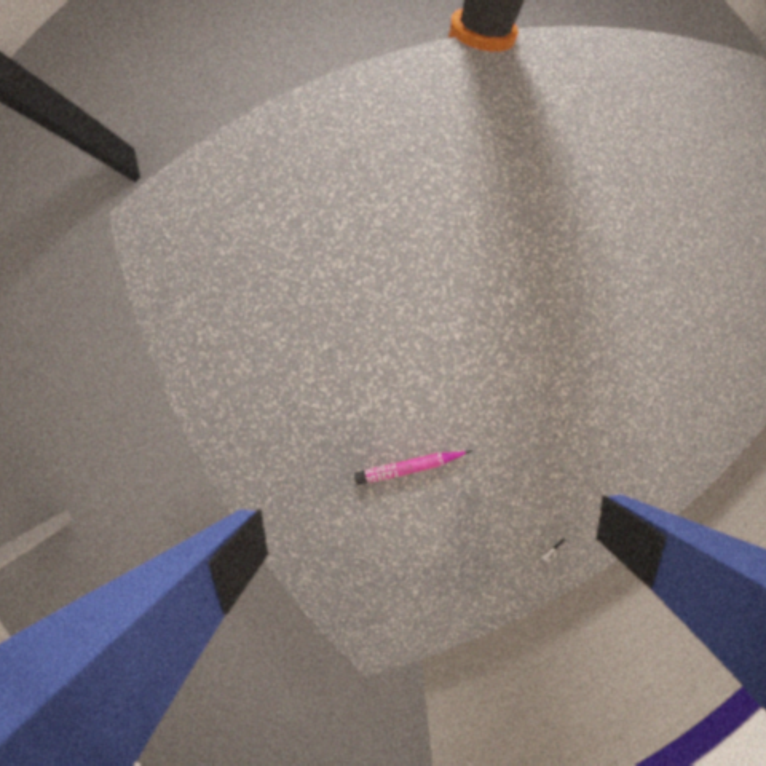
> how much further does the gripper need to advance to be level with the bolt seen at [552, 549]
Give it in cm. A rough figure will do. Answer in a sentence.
Only counting the approach direction, the bolt seen at [552, 549] is forward of the fingertip plane by 24 cm.
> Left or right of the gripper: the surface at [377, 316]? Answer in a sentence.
Compared with the jaws, the surface at [377, 316] is off to the left.
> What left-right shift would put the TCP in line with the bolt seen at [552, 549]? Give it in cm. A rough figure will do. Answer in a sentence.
To line the gripper up with the bolt seen at [552, 549], it needs to move 16 cm right.
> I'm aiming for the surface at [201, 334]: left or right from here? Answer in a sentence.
Horizontally, the surface at [201, 334] is offset from the gripper to the left.
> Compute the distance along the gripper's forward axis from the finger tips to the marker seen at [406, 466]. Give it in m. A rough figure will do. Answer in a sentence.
Along the tool axis, the marker seen at [406, 466] sits beyond the tool tip by 0.23 m.
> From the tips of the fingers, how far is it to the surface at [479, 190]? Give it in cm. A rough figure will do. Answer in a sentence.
From the fingertips, the distance to the surface at [479, 190] comes to 33 cm.
